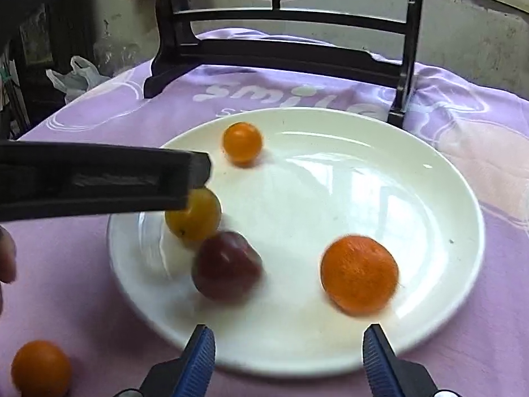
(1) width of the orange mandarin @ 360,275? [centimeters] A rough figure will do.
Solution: I'd put it at 4 centimeters.
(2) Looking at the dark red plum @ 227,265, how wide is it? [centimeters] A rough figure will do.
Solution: I'd say 4 centimeters.
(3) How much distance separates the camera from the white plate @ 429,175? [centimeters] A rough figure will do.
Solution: 26 centimeters.
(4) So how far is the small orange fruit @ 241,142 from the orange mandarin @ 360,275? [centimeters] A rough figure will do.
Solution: Close to 16 centimeters.
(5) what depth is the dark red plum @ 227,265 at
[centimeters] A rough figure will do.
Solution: Depth: 18 centimeters.
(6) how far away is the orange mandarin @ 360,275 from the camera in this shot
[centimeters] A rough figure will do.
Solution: Its depth is about 17 centimeters.
